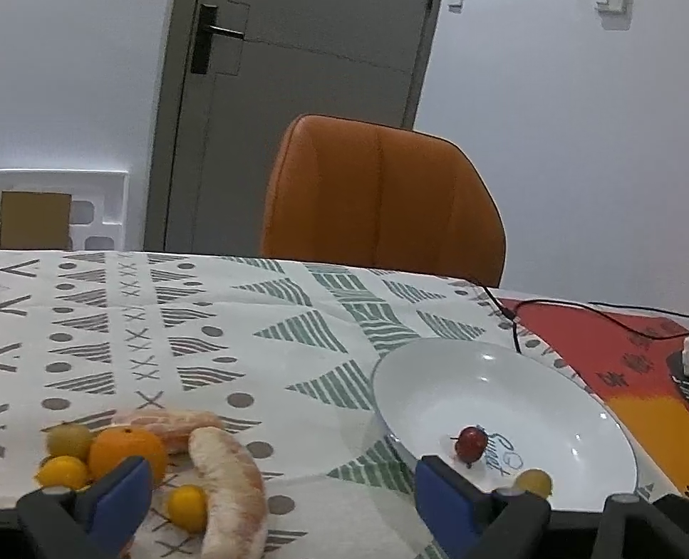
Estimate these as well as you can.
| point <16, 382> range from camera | 1 ft. |
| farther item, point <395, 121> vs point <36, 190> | Point <395, 121>. |
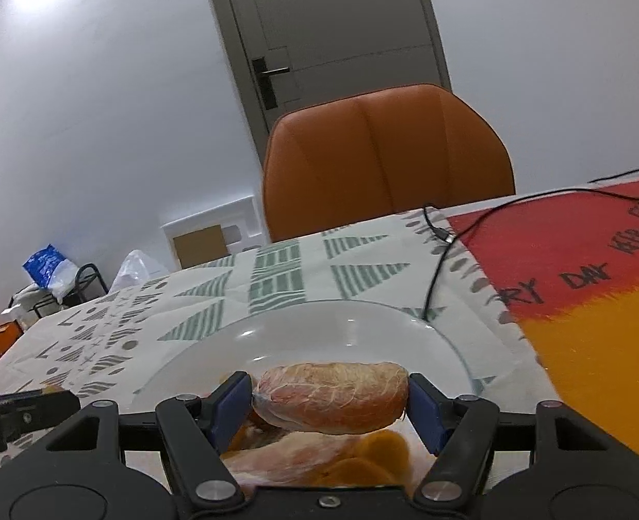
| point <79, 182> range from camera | 5 ft. |
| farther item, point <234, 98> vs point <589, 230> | Point <234, 98>. |
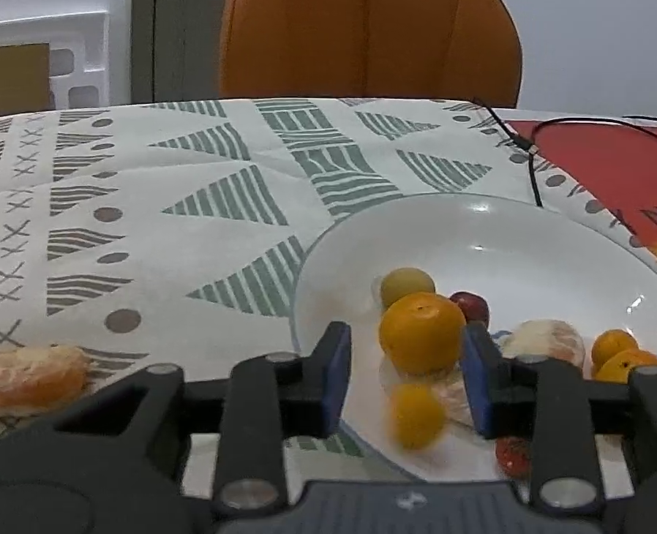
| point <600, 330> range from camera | 1 ft. |
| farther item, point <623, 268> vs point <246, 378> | Point <623, 268>. |
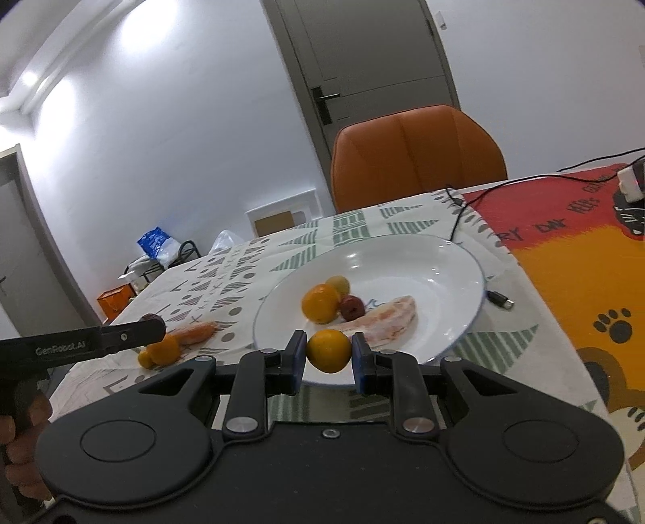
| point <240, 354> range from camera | 1 ft. |
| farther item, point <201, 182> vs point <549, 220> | Point <201, 182>. |
